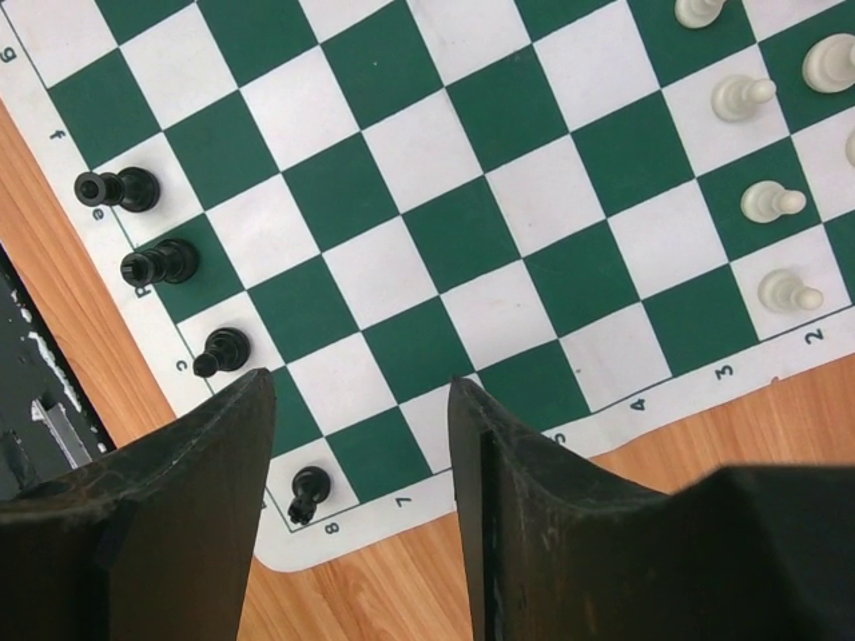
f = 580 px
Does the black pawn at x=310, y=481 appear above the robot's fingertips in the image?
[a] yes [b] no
[b]

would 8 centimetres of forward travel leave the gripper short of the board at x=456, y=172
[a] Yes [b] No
[a]

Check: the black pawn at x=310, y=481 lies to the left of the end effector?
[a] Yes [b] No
[a]

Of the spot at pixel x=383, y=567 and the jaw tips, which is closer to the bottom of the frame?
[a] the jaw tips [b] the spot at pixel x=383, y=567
[b]

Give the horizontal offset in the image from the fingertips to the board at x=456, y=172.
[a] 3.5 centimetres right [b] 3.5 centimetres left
[a]

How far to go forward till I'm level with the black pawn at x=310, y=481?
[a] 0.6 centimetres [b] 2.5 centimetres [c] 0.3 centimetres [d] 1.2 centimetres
[b]

